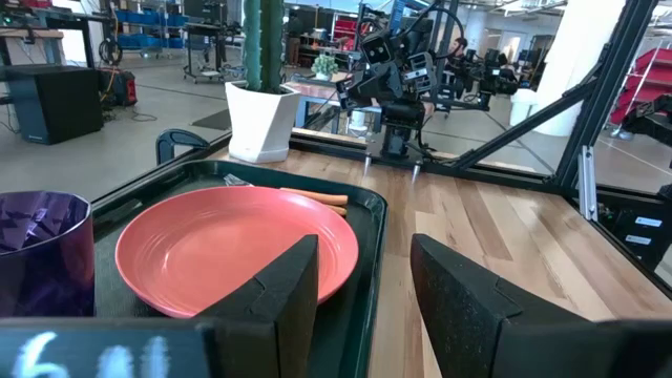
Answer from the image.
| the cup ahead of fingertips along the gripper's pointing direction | 13.6 cm. |
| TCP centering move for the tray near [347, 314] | Left: 0.2 cm; down: 17.2 cm. |
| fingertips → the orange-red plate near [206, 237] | 35.1 cm. |
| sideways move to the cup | Left: 23.2 cm. |
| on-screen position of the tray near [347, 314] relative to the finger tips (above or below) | Below. |
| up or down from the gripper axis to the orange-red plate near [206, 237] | Down. |
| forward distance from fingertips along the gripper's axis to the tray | 17.7 cm. |
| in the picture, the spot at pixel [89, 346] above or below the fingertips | Below. |
